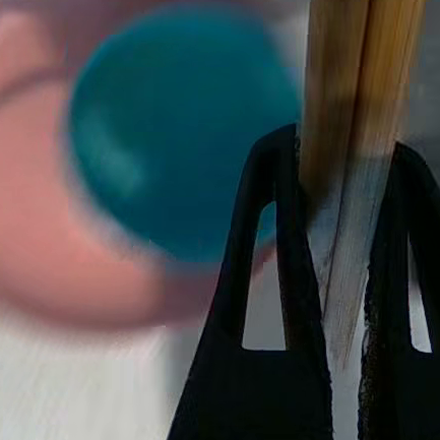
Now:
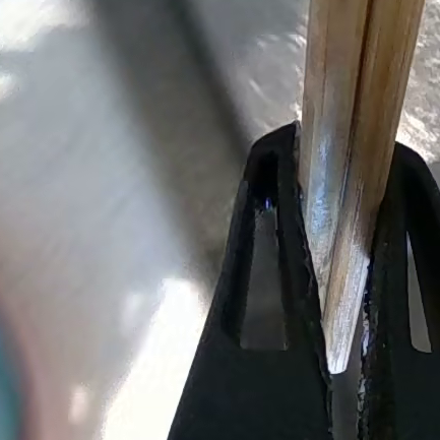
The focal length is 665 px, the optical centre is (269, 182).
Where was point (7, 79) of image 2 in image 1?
out of view
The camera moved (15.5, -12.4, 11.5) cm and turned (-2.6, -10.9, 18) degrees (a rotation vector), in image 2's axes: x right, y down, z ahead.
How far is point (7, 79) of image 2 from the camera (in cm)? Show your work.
Match in image 1: out of view, so can't triangulate
Depth ~ 22.3 cm
